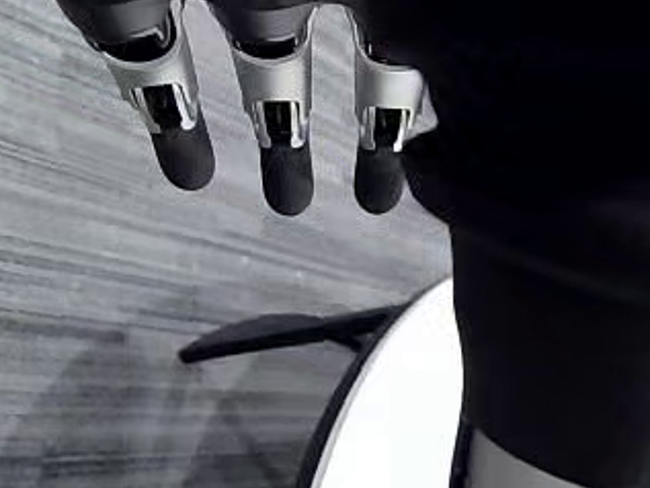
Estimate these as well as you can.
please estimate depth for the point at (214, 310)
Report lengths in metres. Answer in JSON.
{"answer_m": 0.766}
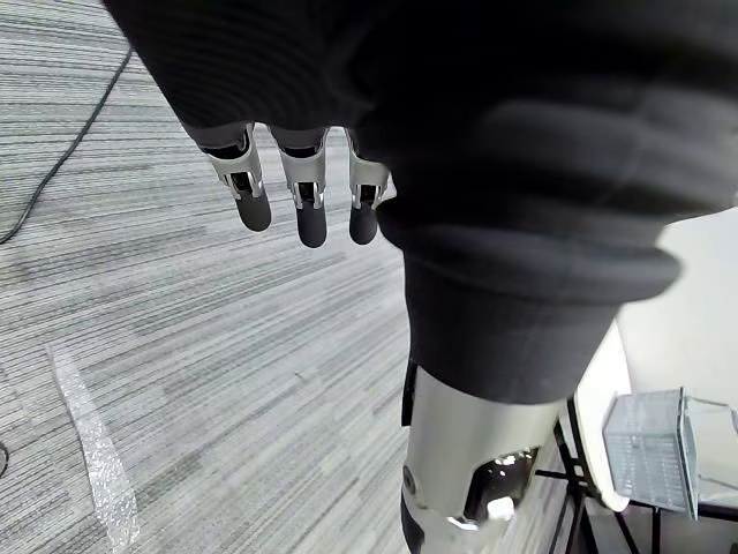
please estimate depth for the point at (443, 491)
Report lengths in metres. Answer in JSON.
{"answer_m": 0.084}
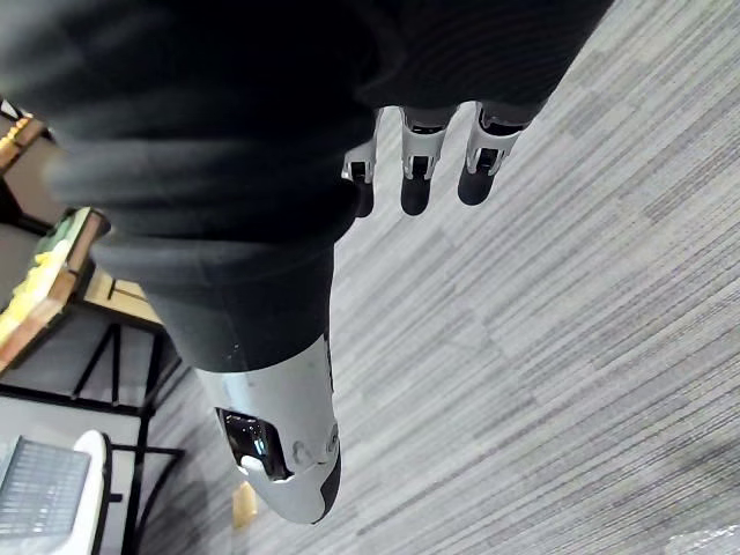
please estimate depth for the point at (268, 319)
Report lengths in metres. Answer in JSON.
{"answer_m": 0.072}
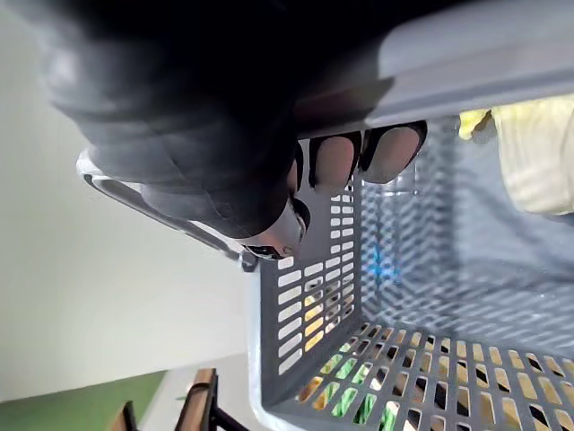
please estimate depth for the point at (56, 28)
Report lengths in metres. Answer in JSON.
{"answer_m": 0.036}
